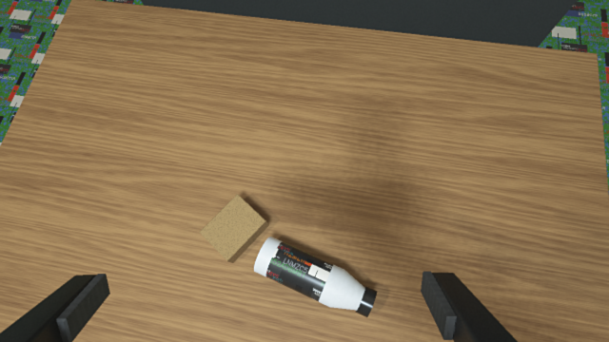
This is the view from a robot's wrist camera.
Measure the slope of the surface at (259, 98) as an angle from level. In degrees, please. 0 degrees
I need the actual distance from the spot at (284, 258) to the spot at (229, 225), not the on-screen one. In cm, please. 8.0 cm
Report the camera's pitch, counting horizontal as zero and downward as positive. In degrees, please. 71 degrees
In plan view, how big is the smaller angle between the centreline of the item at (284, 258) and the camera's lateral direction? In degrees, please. 24 degrees
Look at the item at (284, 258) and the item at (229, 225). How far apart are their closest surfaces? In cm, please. 1.6 cm
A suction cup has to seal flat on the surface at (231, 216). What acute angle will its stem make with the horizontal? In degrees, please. 90 degrees
